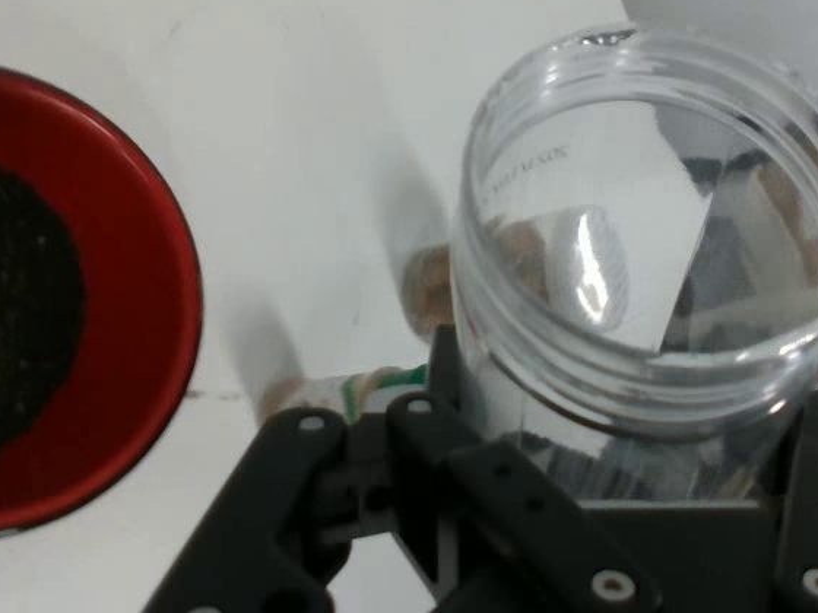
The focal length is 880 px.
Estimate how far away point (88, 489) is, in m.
0.30
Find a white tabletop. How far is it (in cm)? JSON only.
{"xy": [323, 102], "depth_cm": 50.5}
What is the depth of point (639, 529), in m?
0.11
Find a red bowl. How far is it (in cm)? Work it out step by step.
Pixel: (145, 337)
Endpoints: (94, 110), (94, 496)
Size in pixels = 496 − 110 = 386 px
Physical size ≈ 13.9 cm
Distance from the camera = focal length × physical size / size in pixels = 880 × 13.9 / 386 = 31.7 cm
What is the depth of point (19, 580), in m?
0.34
